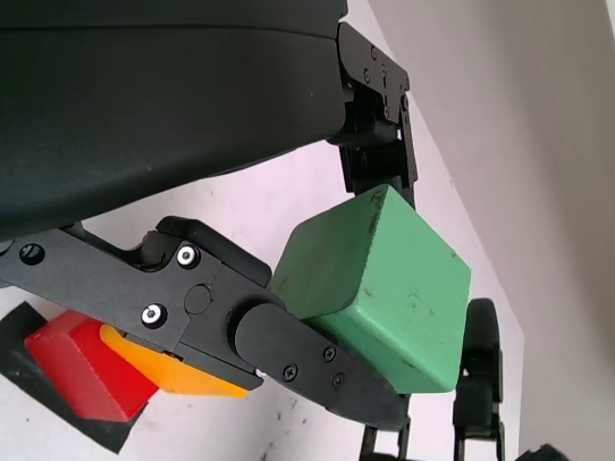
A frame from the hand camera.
the depth at the red block located at (77, 361)? Tell me briefly.
Answer: It's roughly 18.4 cm from the lens.
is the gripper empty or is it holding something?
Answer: it looks like it's holding something between its fingers.
Is the surface at (141, 459) nearer to the camera than the surface at (262, 248), or the other way round? Tell me briefly.
Answer: Going with the surface at (141, 459).
I'd like the distance from the camera to the surface at (169, 445). Tell me briefly.
Answer: Somewhere near 26.6 cm.
What is the distance between the camera and the surface at (52, 340)? Tell me briefly.
Answer: Looks like 18.5 cm.
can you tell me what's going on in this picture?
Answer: a black robot gripper is over a white surface with a few colorful blocks around it.
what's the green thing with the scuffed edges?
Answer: a green block
